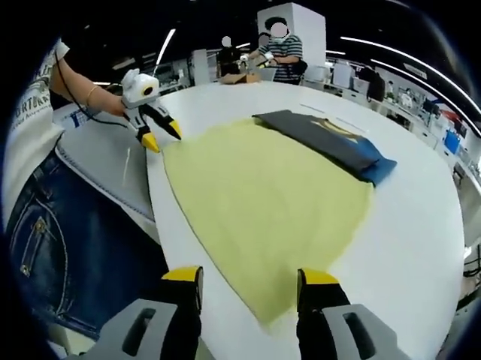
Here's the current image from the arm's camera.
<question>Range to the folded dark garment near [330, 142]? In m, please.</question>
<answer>0.277 m</answer>
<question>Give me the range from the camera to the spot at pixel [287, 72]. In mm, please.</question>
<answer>1219 mm</answer>
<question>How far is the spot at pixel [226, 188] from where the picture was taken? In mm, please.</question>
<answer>205 mm</answer>
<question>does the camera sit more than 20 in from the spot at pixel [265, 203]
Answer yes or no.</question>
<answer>no</answer>
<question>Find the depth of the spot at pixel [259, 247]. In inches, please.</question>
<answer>5.8 in</answer>
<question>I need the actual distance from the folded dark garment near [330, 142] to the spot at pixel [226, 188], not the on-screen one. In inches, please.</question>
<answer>9.0 in</answer>
